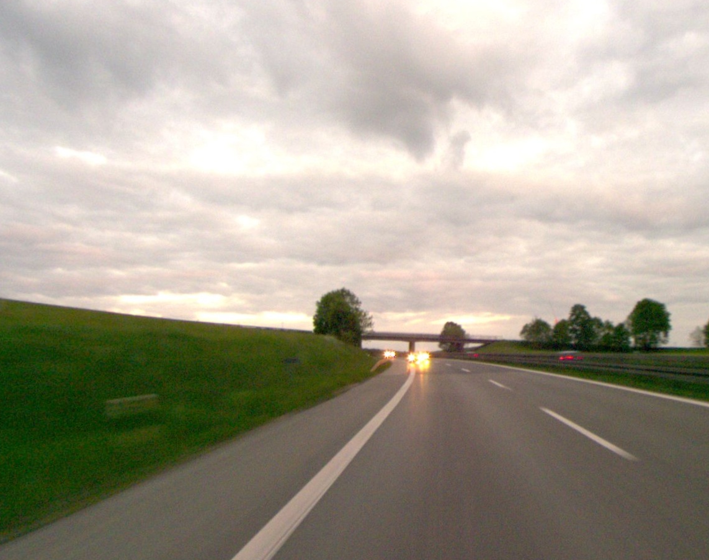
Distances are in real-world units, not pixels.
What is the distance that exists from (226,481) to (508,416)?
7.53 m

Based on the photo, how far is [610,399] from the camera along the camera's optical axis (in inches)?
599

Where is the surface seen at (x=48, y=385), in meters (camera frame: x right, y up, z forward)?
(-5.58, -2.04, 11.49)

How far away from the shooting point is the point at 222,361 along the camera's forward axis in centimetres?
1991

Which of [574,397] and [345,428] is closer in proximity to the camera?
[345,428]

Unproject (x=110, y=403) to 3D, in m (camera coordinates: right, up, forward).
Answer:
(-4.44, -2.37, 11.27)

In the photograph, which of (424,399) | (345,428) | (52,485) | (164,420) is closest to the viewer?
(52,485)

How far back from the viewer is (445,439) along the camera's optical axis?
998 centimetres

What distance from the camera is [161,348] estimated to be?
18796 millimetres

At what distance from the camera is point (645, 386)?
57.9 ft

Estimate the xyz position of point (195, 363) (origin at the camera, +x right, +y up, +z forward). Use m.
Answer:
(-4.69, -2.63, 18.24)

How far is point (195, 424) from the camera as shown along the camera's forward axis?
11.1 m

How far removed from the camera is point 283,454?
9.44 metres

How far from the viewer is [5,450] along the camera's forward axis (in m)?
8.20

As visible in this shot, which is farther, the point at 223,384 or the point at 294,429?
the point at 223,384

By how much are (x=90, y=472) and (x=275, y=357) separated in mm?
20110

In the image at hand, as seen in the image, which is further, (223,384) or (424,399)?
(424,399)

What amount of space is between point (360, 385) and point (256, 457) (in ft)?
60.3

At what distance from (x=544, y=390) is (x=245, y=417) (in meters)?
11.0

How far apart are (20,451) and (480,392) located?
1476 centimetres

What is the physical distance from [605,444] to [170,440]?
24.5ft

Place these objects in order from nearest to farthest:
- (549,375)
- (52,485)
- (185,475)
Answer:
(52,485) < (185,475) < (549,375)

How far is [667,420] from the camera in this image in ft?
34.6
